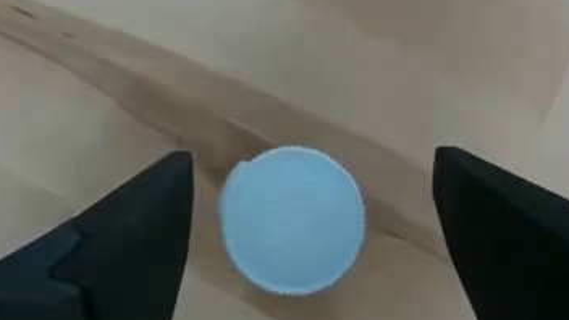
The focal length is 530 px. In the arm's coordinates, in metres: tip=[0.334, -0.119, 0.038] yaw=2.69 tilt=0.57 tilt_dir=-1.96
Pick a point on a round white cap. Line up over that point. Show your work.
Round white cap: at (291, 218)
Going straight down, the gripper lands at: (327, 176)
Offset right in the image ≈ -0.007 m
Offset up in the image ≈ -0.008 m
Image right, in the arm's axes = (cos(yaw), sin(yaw)) = (cos(2.69), sin(2.69)) = (-0.900, 0.436)
Image up, in the arm's axes = (-sin(yaw), cos(yaw)) = (-0.436, -0.900)
Move = offset right × image right + offset up × image up = -0.007 × (-0.900, 0.436) + (-0.008) × (-0.436, -0.900) = (0.010, 0.004) m
Goal = tip + move = (0.334, -0.119) + (0.010, 0.004) = (0.344, -0.115) m
Length of the move = √(0.010² + 0.004²) = 0.011 m
Lined up to begin with (within 0.02 m)? 0.011 < 0.02, so yes
